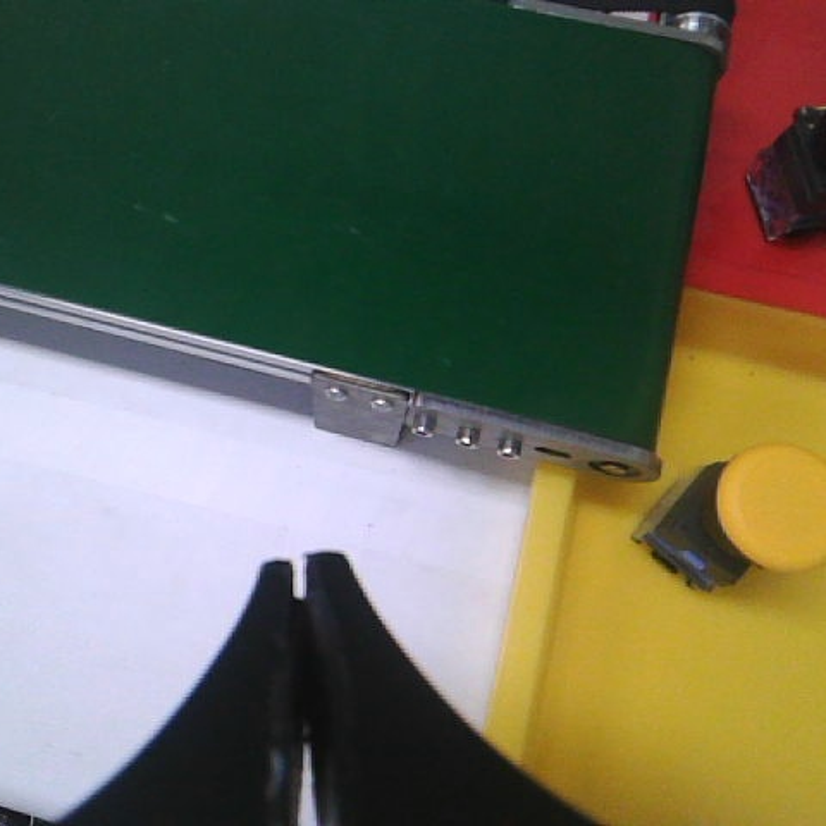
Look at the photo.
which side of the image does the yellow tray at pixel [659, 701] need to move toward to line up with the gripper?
Left.
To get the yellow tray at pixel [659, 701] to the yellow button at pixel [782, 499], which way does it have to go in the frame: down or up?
Up.
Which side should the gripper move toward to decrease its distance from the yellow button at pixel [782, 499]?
Right.
